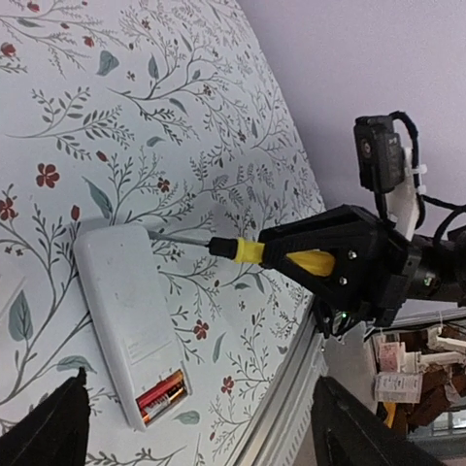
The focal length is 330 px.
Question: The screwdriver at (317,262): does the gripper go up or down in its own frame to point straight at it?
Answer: down

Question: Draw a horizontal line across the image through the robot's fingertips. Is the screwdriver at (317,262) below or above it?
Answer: above

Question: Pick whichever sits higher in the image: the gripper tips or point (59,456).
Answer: the gripper tips

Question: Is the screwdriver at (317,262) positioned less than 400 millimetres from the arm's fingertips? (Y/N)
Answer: Y

